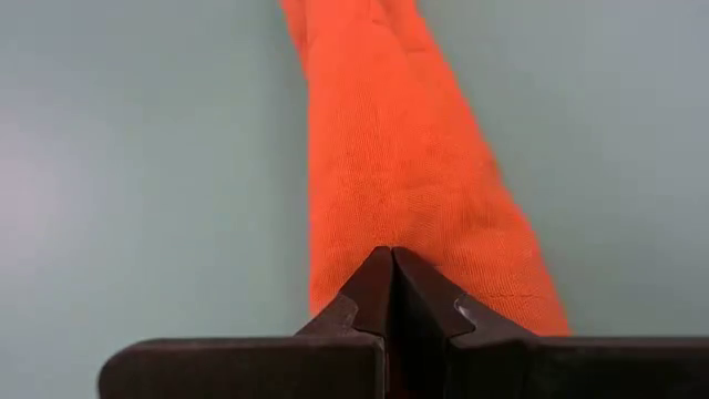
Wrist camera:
the depth at the spot at pixel 429,318? (Unit: meters) Just the number.

0.068

From where this photo was taken, how far away is the spot at pixel 519,116? (Unit: meters) Just the number.

0.162

Of the two, the spot at pixel 640,94 and the spot at pixel 588,292, which one is farther back?

spot at pixel 640,94

Kindly provide the distance between the spot at pixel 582,229 and the spot at pixel 588,292. (Unit: meters) Just the number.

0.023

